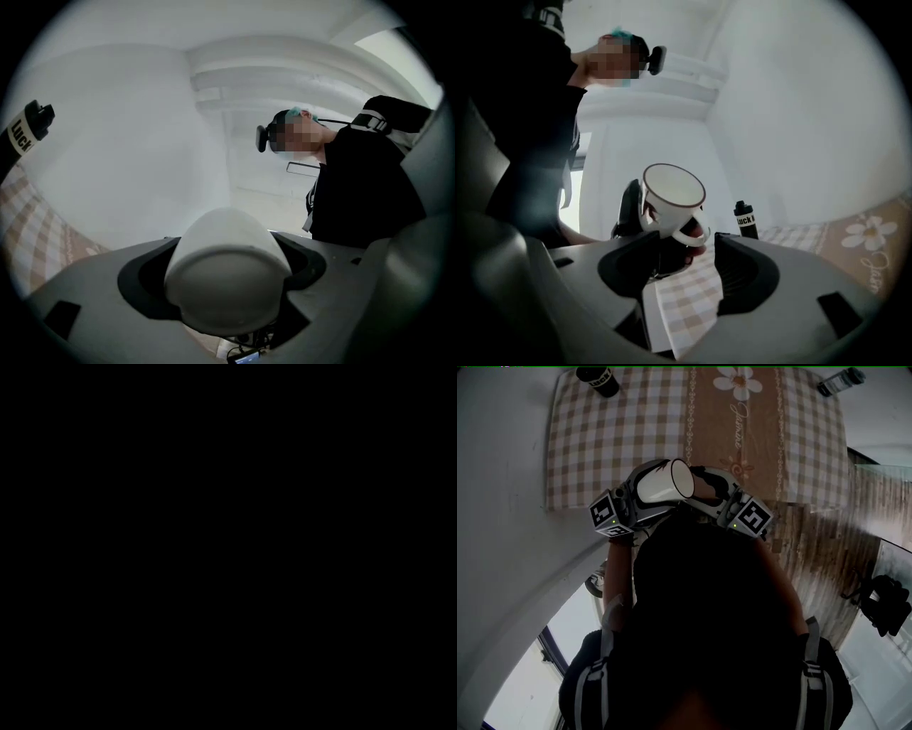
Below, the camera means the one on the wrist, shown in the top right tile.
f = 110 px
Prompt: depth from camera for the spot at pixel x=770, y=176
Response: 49.8cm

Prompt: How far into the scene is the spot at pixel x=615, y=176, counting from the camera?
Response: 61.7cm

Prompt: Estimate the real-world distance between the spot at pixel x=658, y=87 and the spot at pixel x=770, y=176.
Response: 99.5cm

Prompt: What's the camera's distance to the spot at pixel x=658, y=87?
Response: 67.8cm

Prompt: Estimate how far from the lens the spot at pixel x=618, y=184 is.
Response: 60.4cm

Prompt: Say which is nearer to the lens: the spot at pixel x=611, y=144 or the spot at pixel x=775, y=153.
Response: The spot at pixel x=775, y=153

